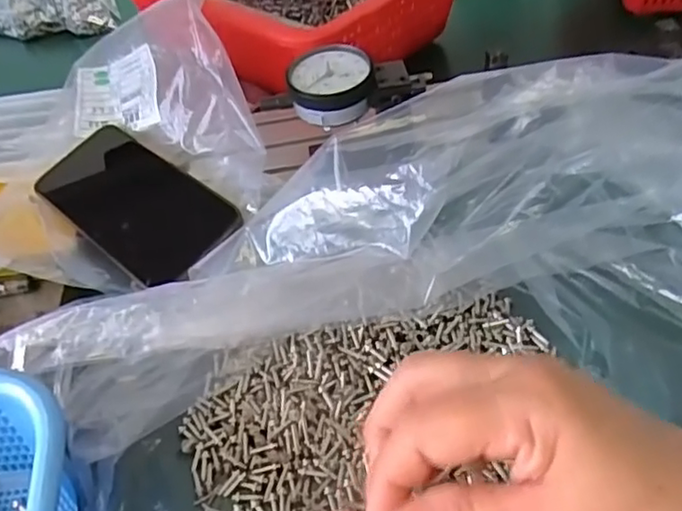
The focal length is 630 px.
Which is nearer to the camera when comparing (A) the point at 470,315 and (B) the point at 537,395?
(B) the point at 537,395

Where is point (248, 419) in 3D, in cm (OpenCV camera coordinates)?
(-5.0, 8.8, 33.6)

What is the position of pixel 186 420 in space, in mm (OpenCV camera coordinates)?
(-85, 90, 343)

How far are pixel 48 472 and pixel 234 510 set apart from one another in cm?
9.3

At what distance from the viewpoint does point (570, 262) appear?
1.214 feet

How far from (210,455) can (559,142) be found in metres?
0.267

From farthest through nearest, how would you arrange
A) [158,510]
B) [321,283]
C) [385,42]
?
[385,42]
[321,283]
[158,510]

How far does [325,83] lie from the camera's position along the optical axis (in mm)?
389

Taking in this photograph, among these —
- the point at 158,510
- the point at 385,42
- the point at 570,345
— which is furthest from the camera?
the point at 385,42

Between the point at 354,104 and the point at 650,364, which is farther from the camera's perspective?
the point at 354,104

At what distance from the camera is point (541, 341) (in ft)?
1.162

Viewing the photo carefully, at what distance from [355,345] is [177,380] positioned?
0.340ft

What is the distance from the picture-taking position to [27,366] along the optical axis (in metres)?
0.309

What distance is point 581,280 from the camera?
36.6cm

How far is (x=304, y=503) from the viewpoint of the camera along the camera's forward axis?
0.305m

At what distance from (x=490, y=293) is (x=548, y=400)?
0.596 ft

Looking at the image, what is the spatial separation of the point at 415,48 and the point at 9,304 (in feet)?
1.319

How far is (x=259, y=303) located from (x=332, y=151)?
10.0 centimetres

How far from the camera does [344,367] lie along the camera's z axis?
35.1 cm

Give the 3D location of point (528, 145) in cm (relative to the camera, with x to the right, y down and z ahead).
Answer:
(11.2, -6.5, 37.3)

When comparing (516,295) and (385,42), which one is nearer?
(516,295)

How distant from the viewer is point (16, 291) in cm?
39.8

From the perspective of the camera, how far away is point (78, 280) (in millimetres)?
389
